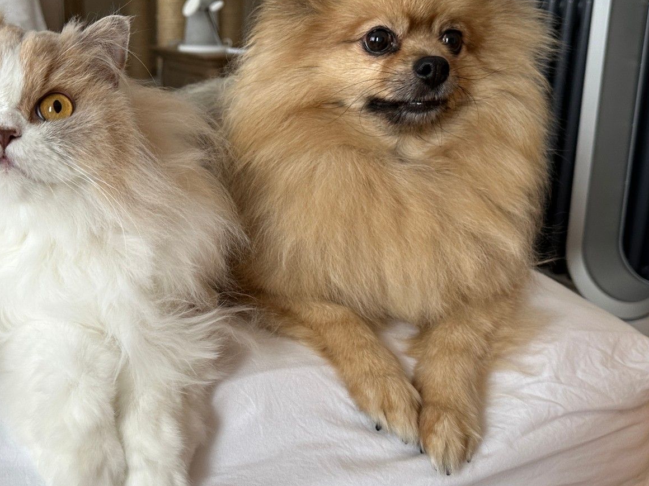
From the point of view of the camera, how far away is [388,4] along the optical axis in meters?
1.20

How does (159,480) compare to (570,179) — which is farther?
(570,179)

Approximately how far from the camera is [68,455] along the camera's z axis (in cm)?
74

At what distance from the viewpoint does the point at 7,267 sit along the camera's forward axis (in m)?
0.93

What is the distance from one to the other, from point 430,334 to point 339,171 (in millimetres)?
286

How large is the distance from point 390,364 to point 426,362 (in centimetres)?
7

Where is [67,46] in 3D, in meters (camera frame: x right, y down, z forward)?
(-0.34, -0.26, 0.95)

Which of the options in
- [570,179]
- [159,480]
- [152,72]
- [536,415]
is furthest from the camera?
[152,72]

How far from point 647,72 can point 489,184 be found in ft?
4.49

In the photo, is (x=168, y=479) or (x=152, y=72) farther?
(x=152, y=72)

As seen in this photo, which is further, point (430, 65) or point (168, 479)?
point (430, 65)

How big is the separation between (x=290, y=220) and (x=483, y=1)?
505mm

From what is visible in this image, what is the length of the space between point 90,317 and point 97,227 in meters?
0.12

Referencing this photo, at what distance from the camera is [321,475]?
0.87 meters

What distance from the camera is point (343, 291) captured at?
119 cm

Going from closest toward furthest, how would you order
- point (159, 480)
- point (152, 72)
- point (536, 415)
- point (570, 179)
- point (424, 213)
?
point (159, 480), point (536, 415), point (424, 213), point (570, 179), point (152, 72)

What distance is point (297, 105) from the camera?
3.94ft

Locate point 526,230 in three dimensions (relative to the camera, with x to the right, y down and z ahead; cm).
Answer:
(33, -2, 128)

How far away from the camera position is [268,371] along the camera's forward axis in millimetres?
982

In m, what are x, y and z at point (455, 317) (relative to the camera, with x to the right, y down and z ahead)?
(0.20, 0.11, 1.19)

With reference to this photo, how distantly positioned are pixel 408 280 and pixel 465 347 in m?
0.14

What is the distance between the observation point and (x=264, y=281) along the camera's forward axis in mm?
1185

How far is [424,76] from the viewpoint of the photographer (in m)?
1.15
